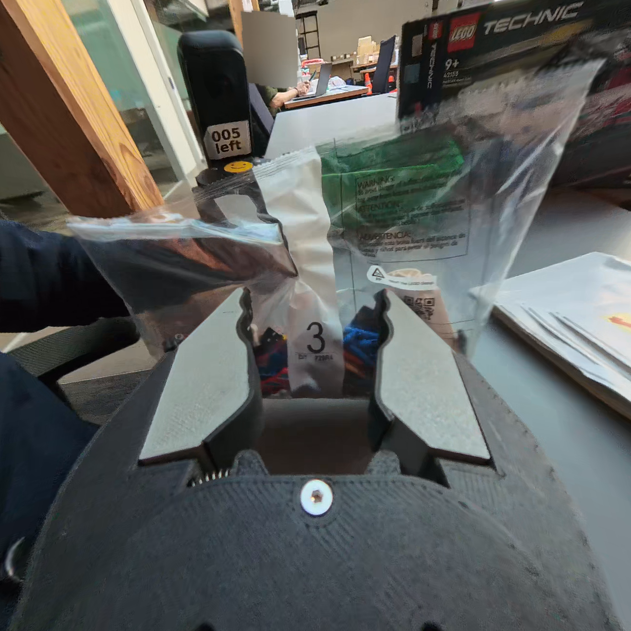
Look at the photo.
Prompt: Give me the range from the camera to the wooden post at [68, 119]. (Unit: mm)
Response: ~569 millimeters

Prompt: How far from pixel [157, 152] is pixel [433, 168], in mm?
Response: ~4984 millimeters

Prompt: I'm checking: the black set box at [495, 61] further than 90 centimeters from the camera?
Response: No

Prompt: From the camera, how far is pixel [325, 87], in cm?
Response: ~233.7 centimeters

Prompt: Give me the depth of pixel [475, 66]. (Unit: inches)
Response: ~17.7 inches

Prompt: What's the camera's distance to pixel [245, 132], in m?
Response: ~0.229 meters

